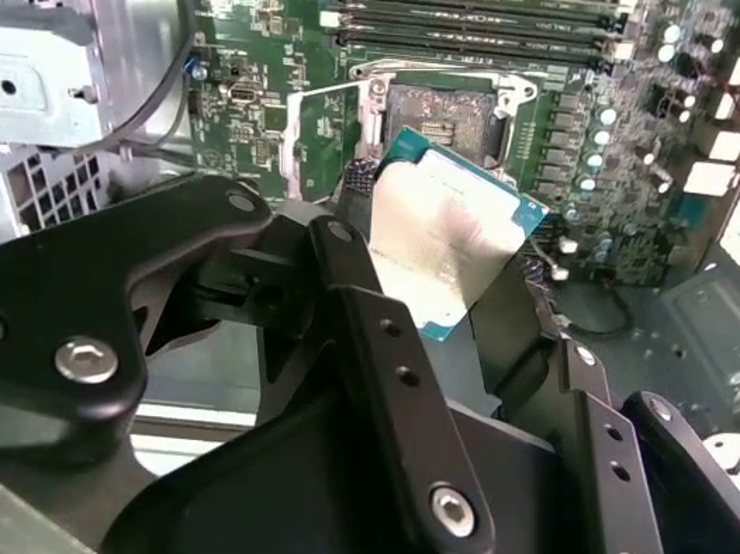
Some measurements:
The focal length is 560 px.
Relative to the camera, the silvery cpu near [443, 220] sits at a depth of 14.4cm.
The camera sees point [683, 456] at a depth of 9.8cm.
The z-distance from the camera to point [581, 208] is 33.8cm.
